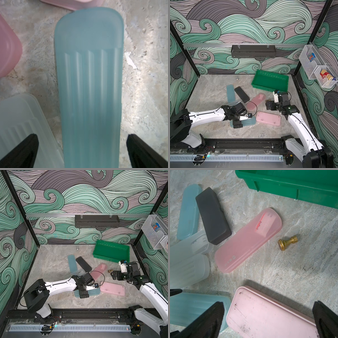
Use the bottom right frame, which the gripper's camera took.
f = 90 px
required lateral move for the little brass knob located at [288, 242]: Right
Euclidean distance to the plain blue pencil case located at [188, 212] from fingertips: 41.8cm
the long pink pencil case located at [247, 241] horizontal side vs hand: Left
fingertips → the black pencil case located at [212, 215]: 30.3cm
